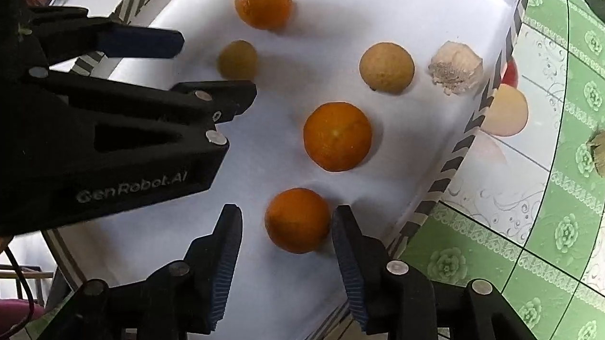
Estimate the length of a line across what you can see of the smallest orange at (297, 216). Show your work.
Physical size ~ 3.0 cm
Edges: (293, 253), (301, 187)
Apparent size = sqrt((301 - 293)**2 + (253 - 187)**2) = 66 px
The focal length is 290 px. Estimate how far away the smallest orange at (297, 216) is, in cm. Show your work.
Depth = focal length * physical size / apparent size = 290 * 3.0 / 66 = 13.2 cm
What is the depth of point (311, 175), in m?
0.148
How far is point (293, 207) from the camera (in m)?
0.127
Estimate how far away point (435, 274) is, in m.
0.122
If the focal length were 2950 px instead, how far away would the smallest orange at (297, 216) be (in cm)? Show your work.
Depth = focal length * physical size / apparent size = 2950 * 3.0 / 66 = 134.1 cm
